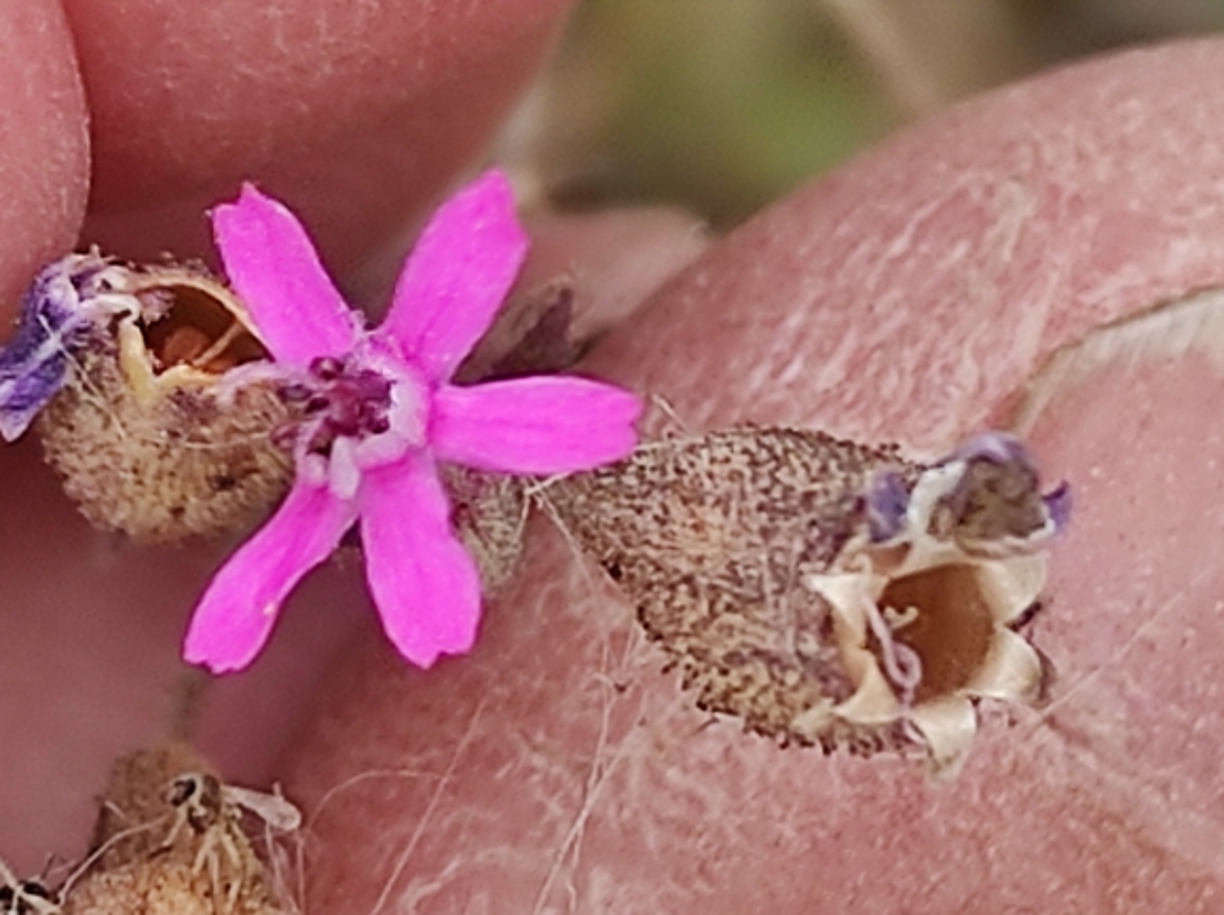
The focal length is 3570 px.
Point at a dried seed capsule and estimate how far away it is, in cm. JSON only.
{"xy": [827, 577], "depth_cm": 6.3}
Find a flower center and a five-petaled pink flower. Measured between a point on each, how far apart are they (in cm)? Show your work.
Flower center: pixel (356, 417), depth ≈ 6.5 cm
Five-petaled pink flower: pixel (392, 421), depth ≈ 6.5 cm
Difference in the image plane ≈ 0.1 cm
Depth difference = 6.5 - 6.5 = 0.0 cm
Total distance = sqrt(difference in the image plane^2 + depth difference^2) = sqrt(0.1^2 + 0.0^2) = 0.1 cm
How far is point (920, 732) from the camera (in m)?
0.062
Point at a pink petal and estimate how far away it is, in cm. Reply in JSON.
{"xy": [533, 425], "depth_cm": 6.4}
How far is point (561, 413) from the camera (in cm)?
6.4
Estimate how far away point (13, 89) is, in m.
0.067
